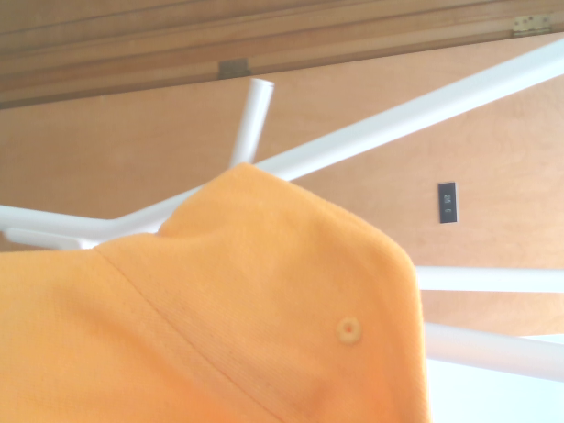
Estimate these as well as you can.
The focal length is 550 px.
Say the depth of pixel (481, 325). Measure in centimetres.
162.9 centimetres
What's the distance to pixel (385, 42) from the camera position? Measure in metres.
1.662 metres
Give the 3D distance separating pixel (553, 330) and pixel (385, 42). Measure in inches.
37.8 inches
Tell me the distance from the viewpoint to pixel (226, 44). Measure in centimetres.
179.6 centimetres
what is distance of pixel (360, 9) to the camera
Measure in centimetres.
166.9 centimetres
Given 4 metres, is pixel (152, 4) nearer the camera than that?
Yes
